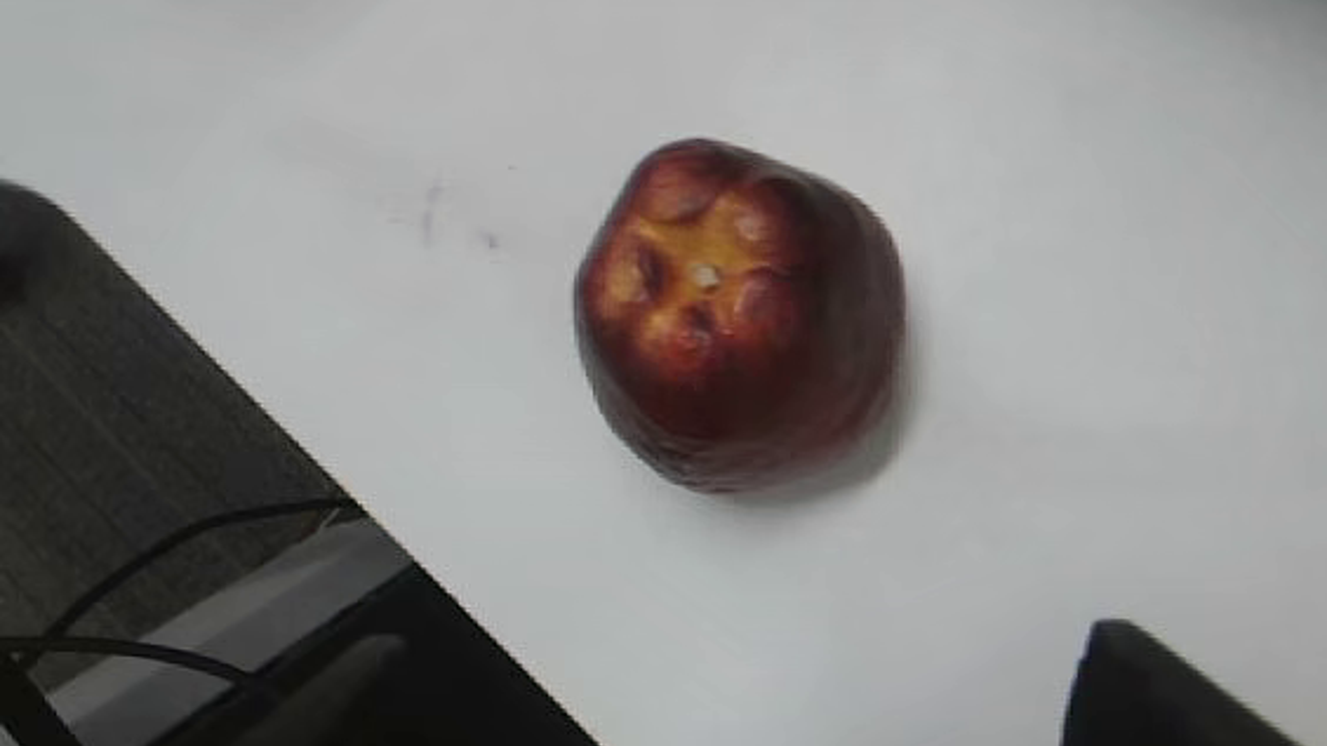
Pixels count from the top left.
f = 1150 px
How far should the jaws open to grab the apple, in cm? Number only.
6.8
